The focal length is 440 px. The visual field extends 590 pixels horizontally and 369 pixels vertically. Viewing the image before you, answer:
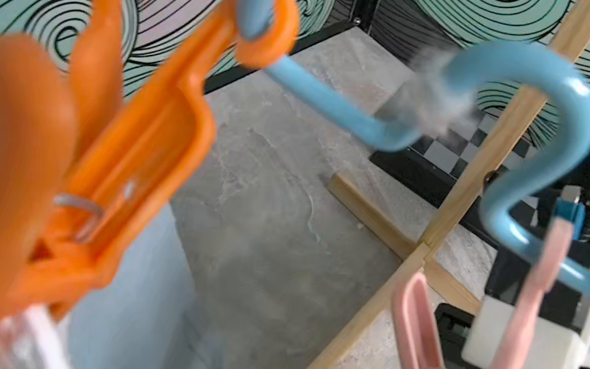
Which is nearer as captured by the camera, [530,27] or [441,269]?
[441,269]

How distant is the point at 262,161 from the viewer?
1.795ft

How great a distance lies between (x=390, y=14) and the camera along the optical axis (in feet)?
2.610

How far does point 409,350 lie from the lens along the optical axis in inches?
4.44

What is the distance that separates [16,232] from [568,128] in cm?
7.9

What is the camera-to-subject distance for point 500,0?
65.0cm

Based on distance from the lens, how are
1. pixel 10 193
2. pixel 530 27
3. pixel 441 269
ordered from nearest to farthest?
pixel 10 193
pixel 441 269
pixel 530 27

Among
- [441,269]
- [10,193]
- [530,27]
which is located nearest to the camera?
[10,193]

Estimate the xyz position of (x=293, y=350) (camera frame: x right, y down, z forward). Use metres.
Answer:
(0.002, 0.145, 0.411)

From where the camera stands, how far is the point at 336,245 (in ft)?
1.610

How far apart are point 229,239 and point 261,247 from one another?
0.033 metres

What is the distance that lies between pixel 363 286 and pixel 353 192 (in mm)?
110

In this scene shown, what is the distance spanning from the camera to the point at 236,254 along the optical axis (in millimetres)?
465

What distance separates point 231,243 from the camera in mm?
471

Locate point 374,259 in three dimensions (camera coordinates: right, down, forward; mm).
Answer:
(93, 80, 487)

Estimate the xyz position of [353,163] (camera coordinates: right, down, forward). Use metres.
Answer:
(0.081, -0.025, 0.575)

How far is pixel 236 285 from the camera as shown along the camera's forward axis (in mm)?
443

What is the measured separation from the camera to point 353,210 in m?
0.523

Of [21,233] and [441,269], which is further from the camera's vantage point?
[441,269]

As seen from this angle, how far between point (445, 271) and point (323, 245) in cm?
13.9

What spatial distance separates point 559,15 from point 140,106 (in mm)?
703
